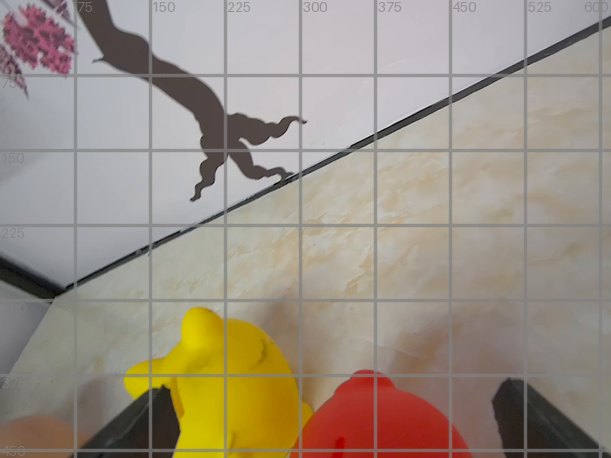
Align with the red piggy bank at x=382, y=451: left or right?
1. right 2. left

1

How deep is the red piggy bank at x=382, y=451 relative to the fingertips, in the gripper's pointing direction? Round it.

1 in

